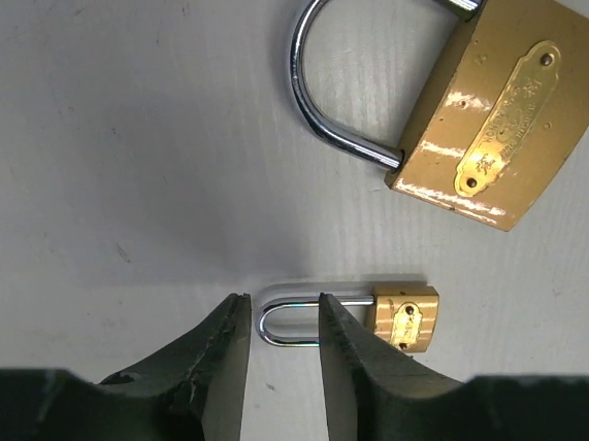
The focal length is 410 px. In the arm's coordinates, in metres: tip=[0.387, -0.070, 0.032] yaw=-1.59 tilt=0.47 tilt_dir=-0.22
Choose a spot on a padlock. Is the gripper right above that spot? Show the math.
Padlock: at (517, 87)
Where the gripper would land: (280, 280)
Gap right in the image ≈ 0.070 m
Gap up in the image ≈ 0.073 m
Image right, in the arm's axes = (cos(yaw), sin(yaw)) = (cos(-1.59), sin(-1.59)) = (-0.019, -1.000)
Image up, in the arm's axes = (-sin(yaw), cos(yaw)) = (1.000, -0.019)
Move = gap right × image right + gap up × image up = 0.070 × (-0.019, -1.000) + 0.073 × (1.000, -0.019) = (0.072, -0.071) m
Goal = tip + move = (0.387, -0.070) + (0.072, -0.071) = (0.459, -0.141) m
Distance to move = √(0.072² + (-0.071)²) = 0.101 m
Lined up (within 0.02 m)? 0.101 ≥ 0.02, so no
